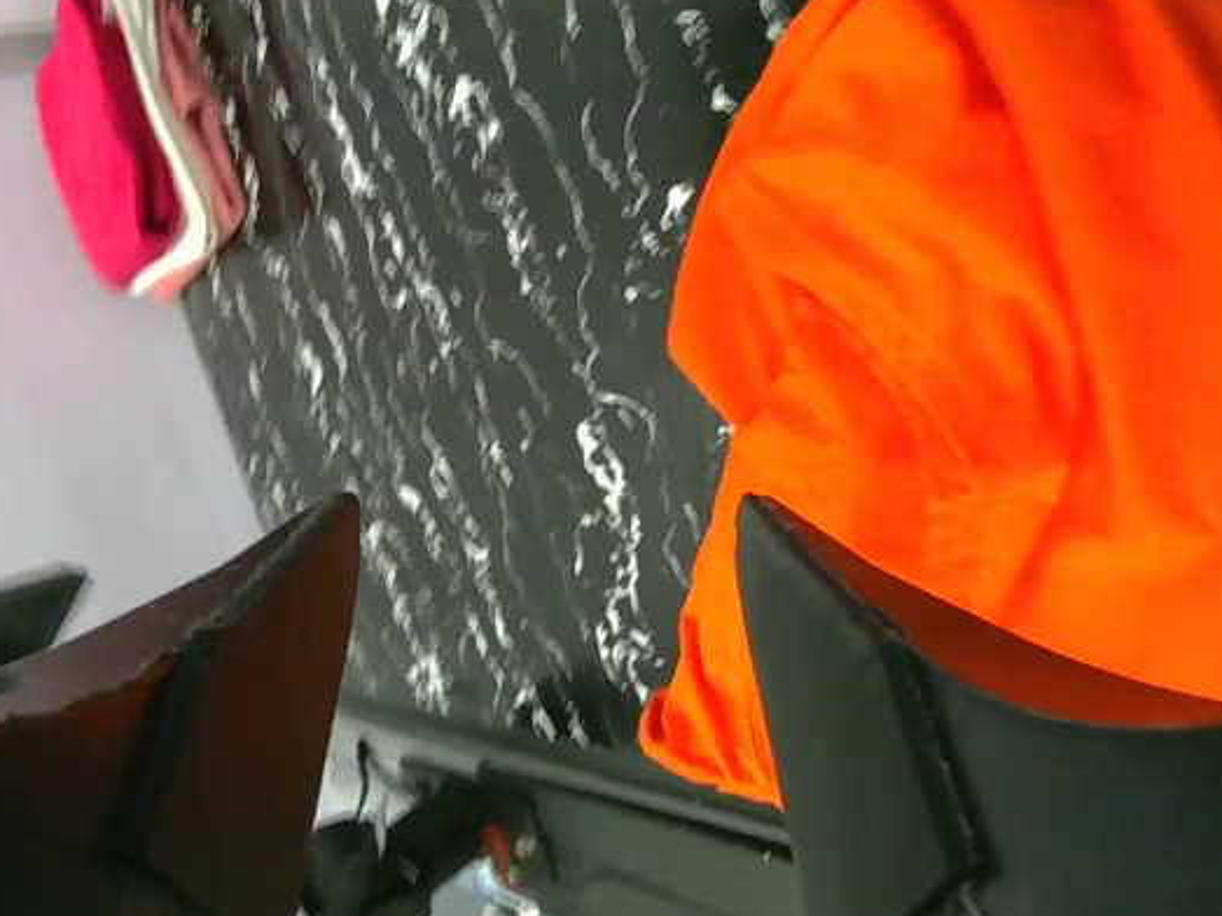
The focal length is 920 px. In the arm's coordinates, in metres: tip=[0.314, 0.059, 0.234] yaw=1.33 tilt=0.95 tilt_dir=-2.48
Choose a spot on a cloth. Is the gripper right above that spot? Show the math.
Cloth: pixel (984, 302)
Spot straight below the gripper: (1021, 309)
Offset right in the picture: about -0.010 m
Offset up in the picture: about 0.001 m
Picture right, in the arm's axes = (cos(yaw), sin(yaw)) = (cos(1.33), sin(1.33)) = (0.238, 0.971)
Picture up, in the arm's axes = (-sin(yaw), cos(yaw)) = (-0.971, 0.238)
Move = offset right * picture right + offset up * picture up = -0.010 * (0.238, 0.971) + 0.001 * (-0.971, 0.238) = (-0.003, -0.009) m
Target = tip + move = (0.314, 0.059) + (-0.003, -0.009) = (0.311, 0.050) m
Length of the move = sqrt((-0.003)^2 + (-0.009)^2) = 0.009 m
Lined up (within 0.02 m)? 0.009 < 0.02, so yes
